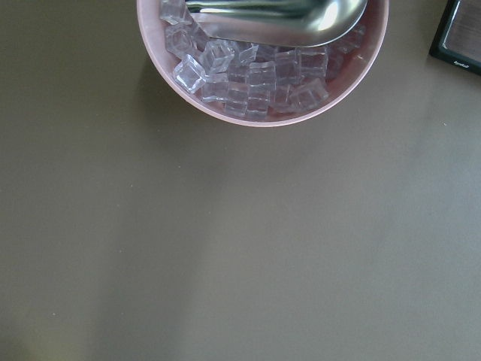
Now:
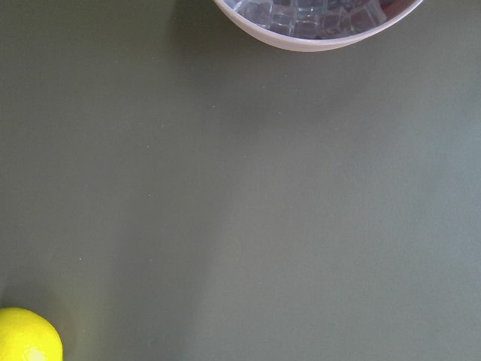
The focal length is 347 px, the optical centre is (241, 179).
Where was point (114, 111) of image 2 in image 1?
[85, 173]
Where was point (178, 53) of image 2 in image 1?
[145, 117]
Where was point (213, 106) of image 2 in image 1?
[179, 166]
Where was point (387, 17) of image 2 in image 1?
[329, 94]
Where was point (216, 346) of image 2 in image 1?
out of view
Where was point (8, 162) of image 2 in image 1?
out of view
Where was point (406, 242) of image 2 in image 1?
[360, 288]
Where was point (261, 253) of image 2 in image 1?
[226, 303]
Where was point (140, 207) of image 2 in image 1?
[111, 263]
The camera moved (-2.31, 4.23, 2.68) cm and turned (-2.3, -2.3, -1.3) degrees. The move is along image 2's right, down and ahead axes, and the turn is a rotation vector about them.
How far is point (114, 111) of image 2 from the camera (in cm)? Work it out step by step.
Same point in image 1: (85, 173)
Lens distortion: small
Corrected for the turn = (85, 173) rotated by (2.3, 2.3, 1.3) degrees = (102, 156)
Disparity in y = 156 - 111 = 45 px
Pixels from centre = 156 - 179 = -23 px
Depth = (focal length × move down - pixels from centre × move ahead) / disparity = (347 × 4.23 - (-23) × 2.68) / 45 = (1467.81 - (-61.64)) / 45 = 1529.45 / 45 = 34.0 cm
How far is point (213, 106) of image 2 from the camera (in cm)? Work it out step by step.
Same point in image 1: (179, 166)
Lens distortion: small
Corrected for the turn = (179, 166) rotated by (2.3, 2.3, 1.3) degrees = (194, 151)
Disparity in y = 151 - 106 = 45 px
Pixels from centre = 151 - 179 = -28 px
Depth = (focal length × move down - pixels from centre × move ahead) / disparity = (347 × 4.23 - (-28) × 2.68) / 45 = (1467.81 - (-75.04)) / 45 = 1542.85 / 45 = 34.3 cm
